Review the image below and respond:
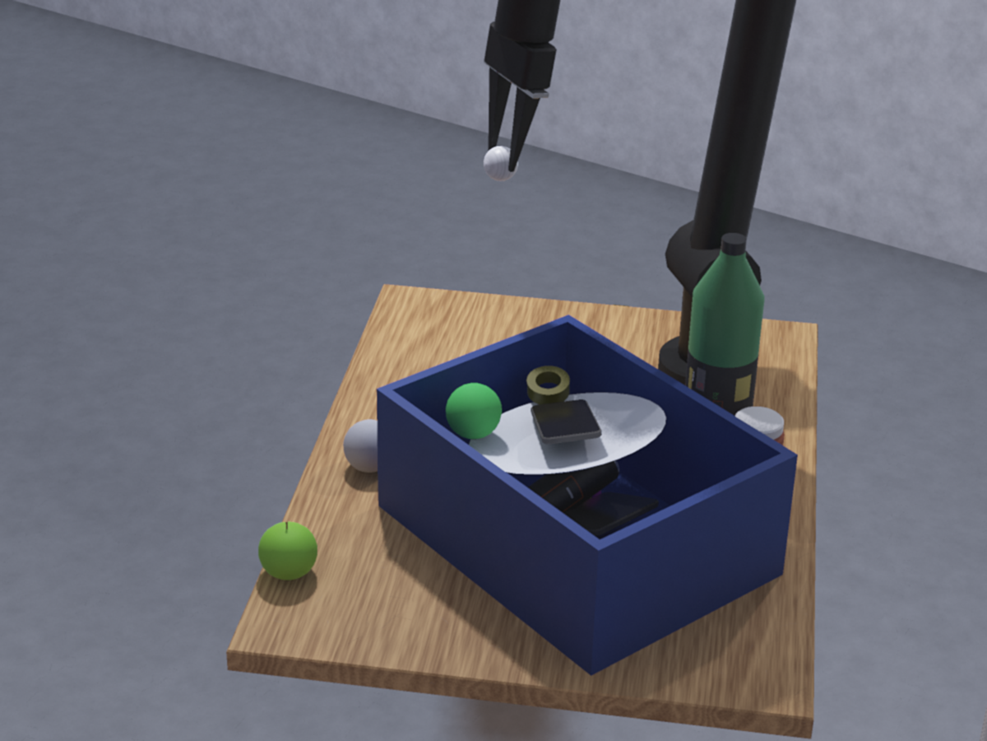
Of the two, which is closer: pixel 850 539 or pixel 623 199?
pixel 850 539

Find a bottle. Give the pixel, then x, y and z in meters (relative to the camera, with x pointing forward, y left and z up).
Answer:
(726,329), at (2.280, -0.284, 0.050)

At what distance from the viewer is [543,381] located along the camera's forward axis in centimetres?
233.5

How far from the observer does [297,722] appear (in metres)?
3.328

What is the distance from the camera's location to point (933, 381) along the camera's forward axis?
4369mm

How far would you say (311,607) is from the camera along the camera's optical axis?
2137mm

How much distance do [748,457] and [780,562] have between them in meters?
0.133

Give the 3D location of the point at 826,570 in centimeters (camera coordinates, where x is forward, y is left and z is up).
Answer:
(374.0, -66.5, -39.9)

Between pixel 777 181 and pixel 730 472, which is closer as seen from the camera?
pixel 730 472

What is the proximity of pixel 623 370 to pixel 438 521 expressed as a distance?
0.305 metres

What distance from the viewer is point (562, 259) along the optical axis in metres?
4.853

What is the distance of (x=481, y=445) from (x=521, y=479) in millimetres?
148

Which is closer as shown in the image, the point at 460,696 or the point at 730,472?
the point at 460,696

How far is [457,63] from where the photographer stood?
5479 mm

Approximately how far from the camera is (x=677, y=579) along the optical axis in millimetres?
2071

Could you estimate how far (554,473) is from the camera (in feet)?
7.199

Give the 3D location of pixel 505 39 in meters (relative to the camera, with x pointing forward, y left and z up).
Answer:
(2.242, -0.014, 0.396)

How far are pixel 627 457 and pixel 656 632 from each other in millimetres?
324
